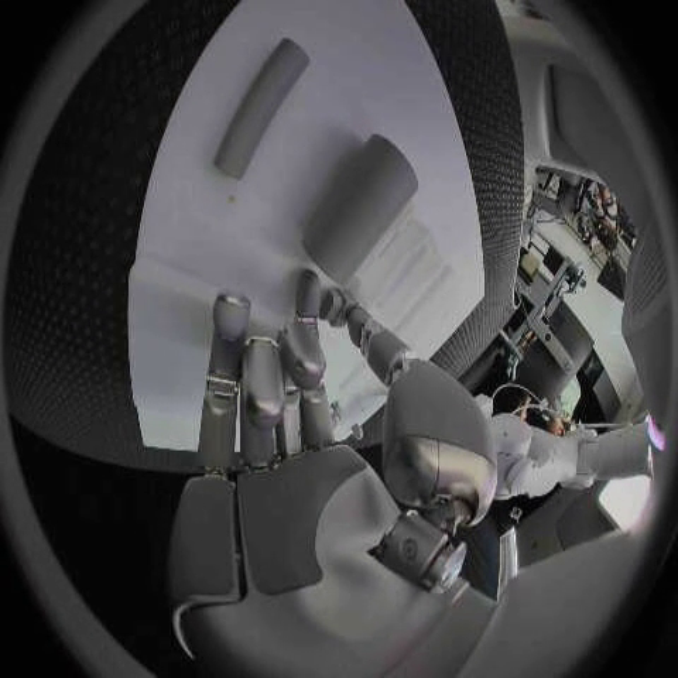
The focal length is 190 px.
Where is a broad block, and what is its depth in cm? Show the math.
Pixel: (360, 205)
Opposite edges: (316, 263), (400, 151)
Size in the image = sqrt((400 - 316)^2 + (263 - 151)^2) = 140 px
Physical size ≈ 5.7 cm
Depth = focal length * physical size / size in the image = 190 * 5.7 / 140 = 7.7 cm
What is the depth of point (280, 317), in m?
0.13
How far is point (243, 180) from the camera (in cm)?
7.3
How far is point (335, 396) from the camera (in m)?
0.25
